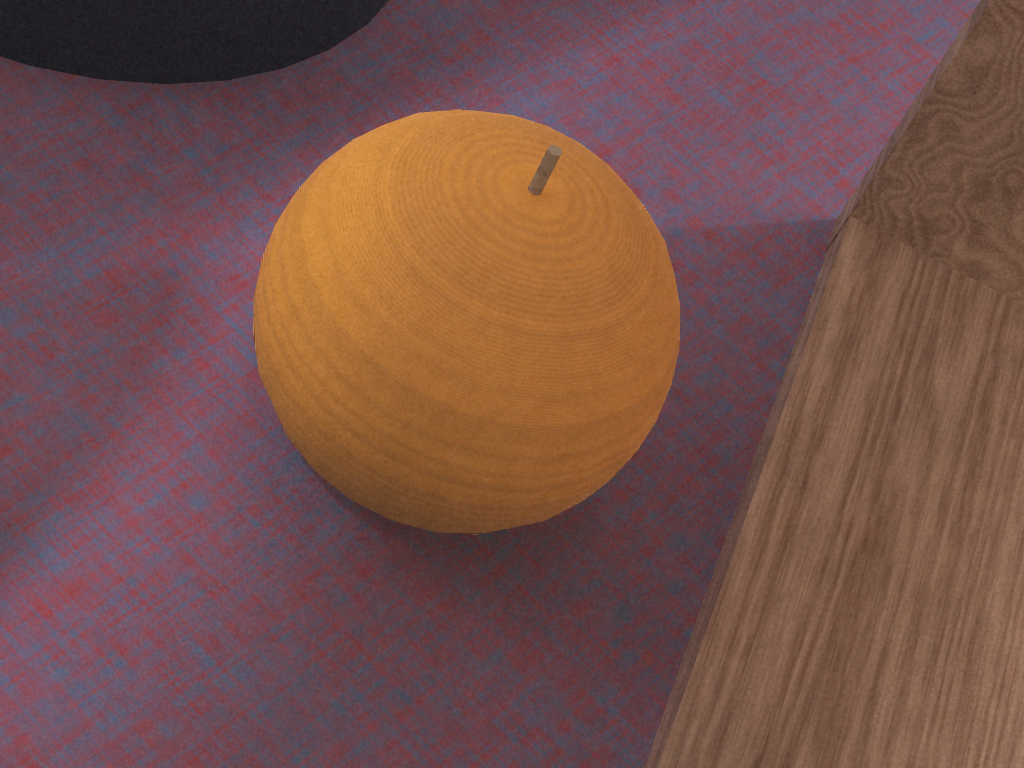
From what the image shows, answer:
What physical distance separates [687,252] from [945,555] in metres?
0.094

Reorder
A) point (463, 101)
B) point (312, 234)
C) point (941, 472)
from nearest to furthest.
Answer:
1. point (312, 234)
2. point (941, 472)
3. point (463, 101)

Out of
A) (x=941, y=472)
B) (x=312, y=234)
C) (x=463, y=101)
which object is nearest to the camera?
(x=312, y=234)

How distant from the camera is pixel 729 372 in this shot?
0.507m

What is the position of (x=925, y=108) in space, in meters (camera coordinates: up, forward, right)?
(0.059, 0.509, 0.089)

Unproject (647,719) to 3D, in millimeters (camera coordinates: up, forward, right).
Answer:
(-63, 442, 25)

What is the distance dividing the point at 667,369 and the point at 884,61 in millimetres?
199

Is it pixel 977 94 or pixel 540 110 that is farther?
pixel 540 110

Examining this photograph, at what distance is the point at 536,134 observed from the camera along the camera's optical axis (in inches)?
16.75

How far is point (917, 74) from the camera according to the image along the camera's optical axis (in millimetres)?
598

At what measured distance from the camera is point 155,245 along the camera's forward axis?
47.3cm

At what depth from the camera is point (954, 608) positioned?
46.9cm

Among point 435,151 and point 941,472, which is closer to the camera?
point 435,151

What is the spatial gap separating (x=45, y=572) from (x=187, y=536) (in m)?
0.028

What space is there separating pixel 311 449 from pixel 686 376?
109 mm

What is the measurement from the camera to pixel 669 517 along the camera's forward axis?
47.5 centimetres

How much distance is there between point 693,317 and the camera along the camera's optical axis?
1.686 ft

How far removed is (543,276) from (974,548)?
0.129 meters

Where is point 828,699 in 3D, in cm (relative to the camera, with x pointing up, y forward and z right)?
(-5.9, 44.4, 5.9)

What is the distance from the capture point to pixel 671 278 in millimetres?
429

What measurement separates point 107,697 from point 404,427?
6.9 centimetres

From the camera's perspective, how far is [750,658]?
0.443 metres

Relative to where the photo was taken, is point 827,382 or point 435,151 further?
point 827,382
